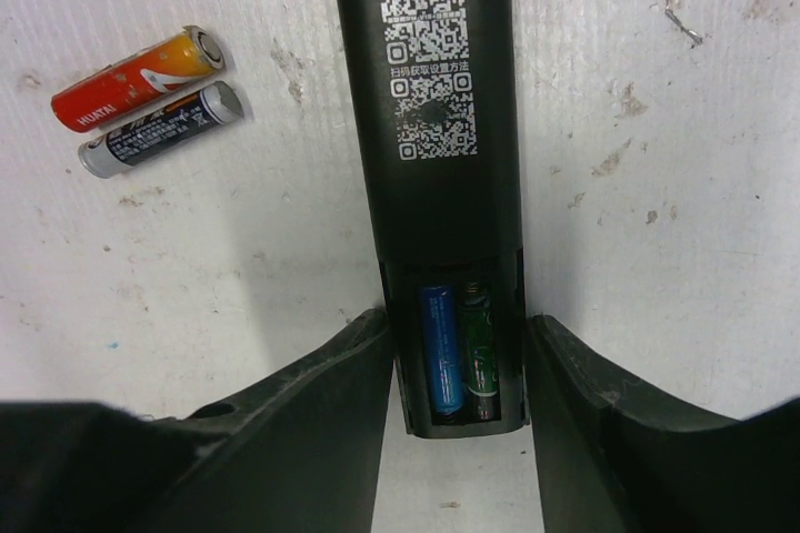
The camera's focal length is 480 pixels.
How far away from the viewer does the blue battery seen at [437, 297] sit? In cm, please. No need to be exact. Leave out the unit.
13

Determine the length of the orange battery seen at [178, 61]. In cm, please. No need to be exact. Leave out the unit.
4

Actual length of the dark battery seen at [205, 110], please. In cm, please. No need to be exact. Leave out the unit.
4

